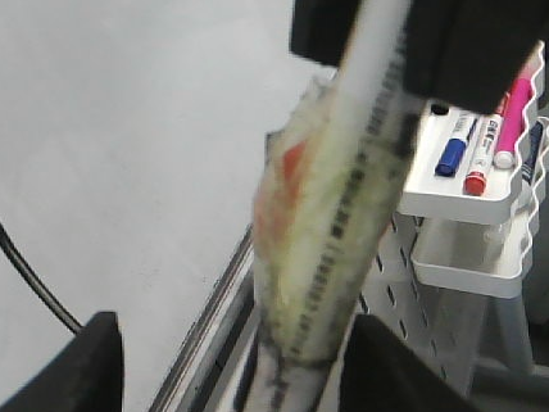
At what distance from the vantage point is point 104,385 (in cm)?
9.7

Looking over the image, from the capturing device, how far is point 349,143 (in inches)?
3.55

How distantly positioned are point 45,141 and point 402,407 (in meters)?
0.149

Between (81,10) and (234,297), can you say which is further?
(234,297)

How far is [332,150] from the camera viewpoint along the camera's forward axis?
91 mm

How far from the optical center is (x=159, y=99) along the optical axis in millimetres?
242

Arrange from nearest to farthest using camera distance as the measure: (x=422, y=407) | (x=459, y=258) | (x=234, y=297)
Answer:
(x=422, y=407) < (x=234, y=297) < (x=459, y=258)

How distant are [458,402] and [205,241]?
19.5 centimetres

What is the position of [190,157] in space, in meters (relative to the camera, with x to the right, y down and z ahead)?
(-0.035, -0.020, 0.261)

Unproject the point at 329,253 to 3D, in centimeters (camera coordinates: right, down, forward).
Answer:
(0.8, 0.7, 9.6)

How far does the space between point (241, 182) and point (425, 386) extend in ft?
0.700

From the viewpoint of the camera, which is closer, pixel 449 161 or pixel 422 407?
pixel 422 407

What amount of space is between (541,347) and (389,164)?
1062mm

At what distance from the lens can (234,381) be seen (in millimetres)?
306

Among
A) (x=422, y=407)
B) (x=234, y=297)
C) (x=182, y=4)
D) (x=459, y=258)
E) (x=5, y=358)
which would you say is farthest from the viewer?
(x=459, y=258)

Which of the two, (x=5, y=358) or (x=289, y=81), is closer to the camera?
(x=5, y=358)

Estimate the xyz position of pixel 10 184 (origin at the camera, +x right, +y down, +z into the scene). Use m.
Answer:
(-0.079, -0.007, 0.186)

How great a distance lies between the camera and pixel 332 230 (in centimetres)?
9.5

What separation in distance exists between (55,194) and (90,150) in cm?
2.0

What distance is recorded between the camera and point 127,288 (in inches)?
9.17

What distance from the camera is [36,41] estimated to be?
0.627ft

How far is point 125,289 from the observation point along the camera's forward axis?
0.760ft

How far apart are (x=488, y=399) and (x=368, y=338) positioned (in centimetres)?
103.4
